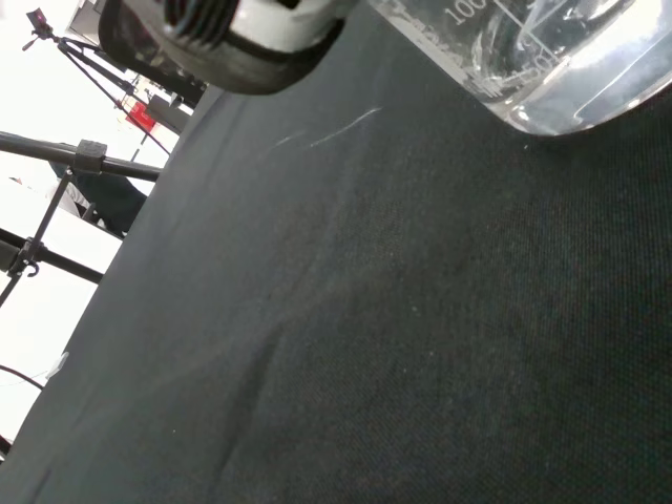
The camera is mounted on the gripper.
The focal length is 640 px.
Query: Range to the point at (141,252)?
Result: roughly 0.543 meters
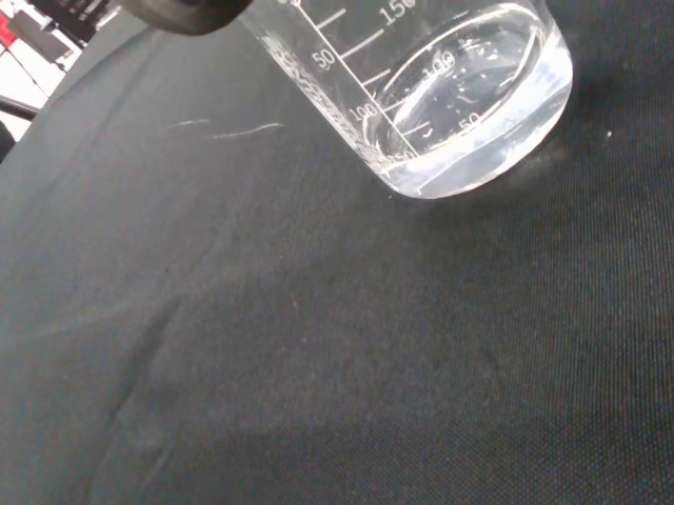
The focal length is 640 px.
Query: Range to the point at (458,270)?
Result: roughly 0.164 meters
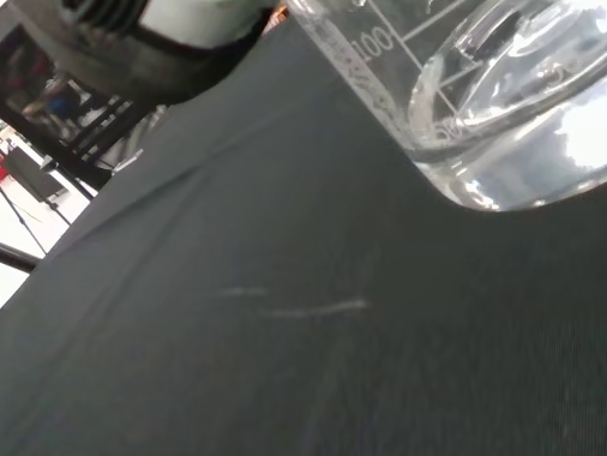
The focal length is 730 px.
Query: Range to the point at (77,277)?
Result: roughly 0.580 meters
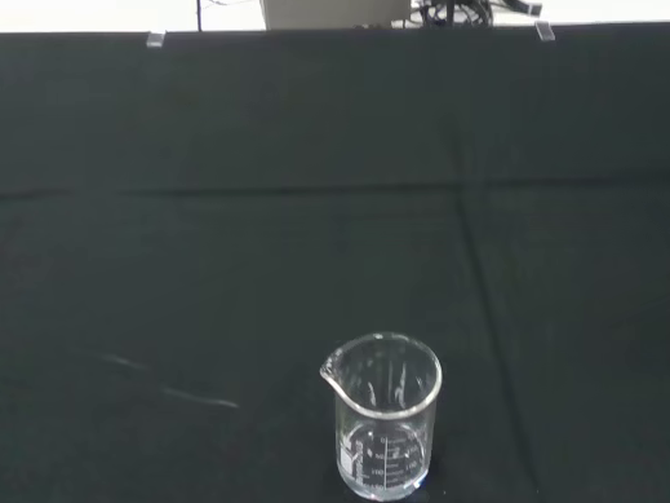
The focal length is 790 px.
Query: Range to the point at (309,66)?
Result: roughly 0.943 meters
